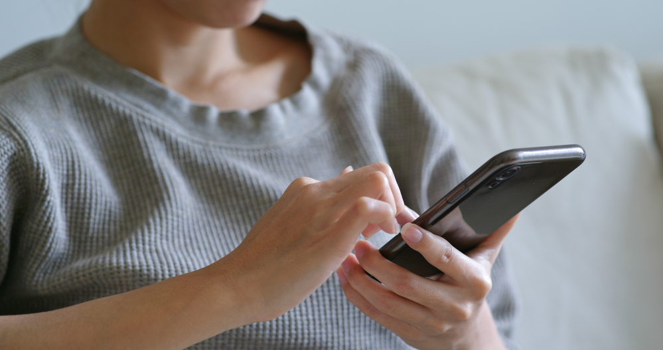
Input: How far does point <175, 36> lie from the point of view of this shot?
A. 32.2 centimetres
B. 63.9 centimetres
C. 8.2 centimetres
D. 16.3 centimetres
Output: B
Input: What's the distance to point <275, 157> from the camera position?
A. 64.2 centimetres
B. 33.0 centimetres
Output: A
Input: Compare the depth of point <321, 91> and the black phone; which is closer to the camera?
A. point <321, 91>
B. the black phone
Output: B
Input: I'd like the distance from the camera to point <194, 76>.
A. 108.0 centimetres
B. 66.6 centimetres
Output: B
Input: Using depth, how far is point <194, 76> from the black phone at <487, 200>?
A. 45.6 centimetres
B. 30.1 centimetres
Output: B
